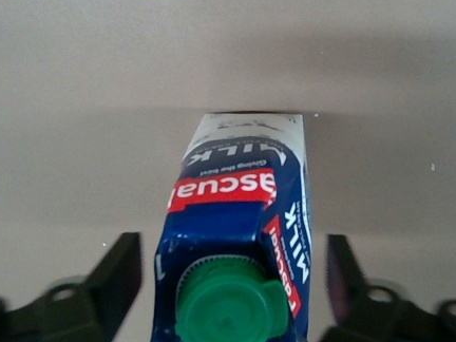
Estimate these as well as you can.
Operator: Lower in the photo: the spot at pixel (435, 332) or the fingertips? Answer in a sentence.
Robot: In the photo, the spot at pixel (435, 332) appears lower than the fingertips.
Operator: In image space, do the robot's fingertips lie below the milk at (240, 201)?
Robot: Yes.
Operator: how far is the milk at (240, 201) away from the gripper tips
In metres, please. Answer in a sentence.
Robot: The milk at (240, 201) is located 0.04 m from the end effector's fingertips.
